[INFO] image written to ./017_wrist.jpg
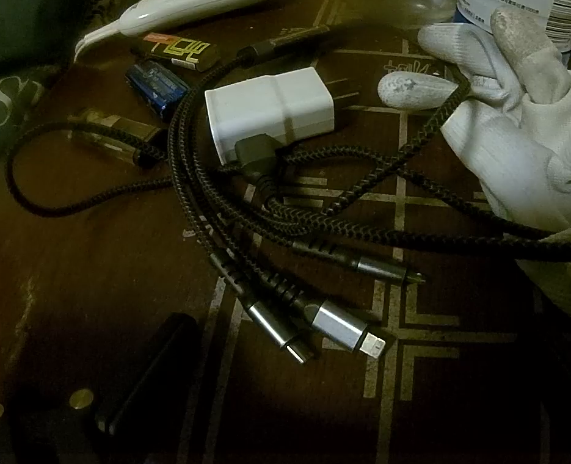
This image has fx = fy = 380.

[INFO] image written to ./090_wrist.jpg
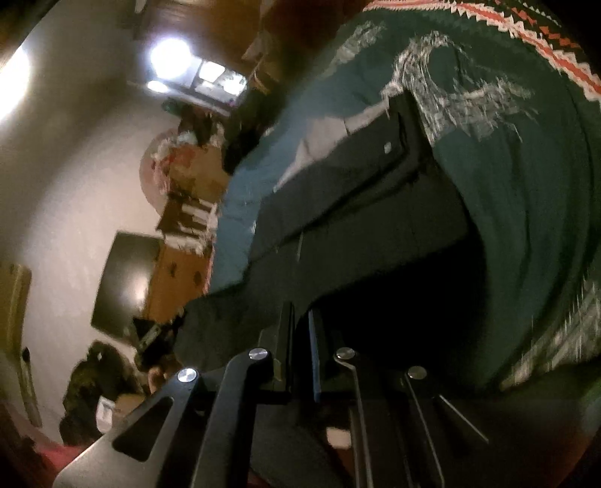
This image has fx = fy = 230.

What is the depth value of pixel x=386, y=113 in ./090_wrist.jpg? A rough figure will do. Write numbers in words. Three hundred thirteen millimetres
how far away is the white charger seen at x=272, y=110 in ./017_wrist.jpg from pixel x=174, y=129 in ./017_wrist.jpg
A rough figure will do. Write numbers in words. Forty-one millimetres
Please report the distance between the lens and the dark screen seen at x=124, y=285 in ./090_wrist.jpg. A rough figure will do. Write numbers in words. One thousand four hundred twenty-four millimetres
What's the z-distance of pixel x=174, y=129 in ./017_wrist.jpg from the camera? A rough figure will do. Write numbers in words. One hundred forty-two millimetres
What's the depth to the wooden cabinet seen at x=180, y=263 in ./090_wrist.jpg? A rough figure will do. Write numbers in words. One thousand five hundred thirty millimetres
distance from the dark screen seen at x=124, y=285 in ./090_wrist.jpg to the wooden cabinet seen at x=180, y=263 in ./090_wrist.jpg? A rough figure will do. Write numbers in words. Five hundred fifty-four millimetres
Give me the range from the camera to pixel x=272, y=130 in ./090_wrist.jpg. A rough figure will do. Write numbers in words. Nine hundred fifty millimetres
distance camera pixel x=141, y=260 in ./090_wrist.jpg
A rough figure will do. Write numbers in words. One thousand five hundred twenty-nine millimetres
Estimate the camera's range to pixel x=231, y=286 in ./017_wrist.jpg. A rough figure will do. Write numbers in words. One hundred twelve millimetres
